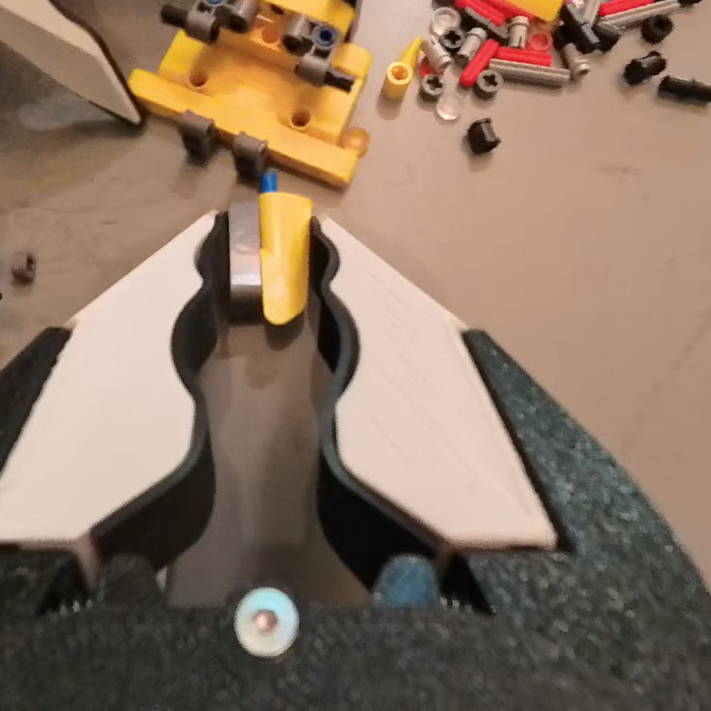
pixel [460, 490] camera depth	75mm
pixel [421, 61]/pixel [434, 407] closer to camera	pixel [434, 407]
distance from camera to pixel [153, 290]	99mm
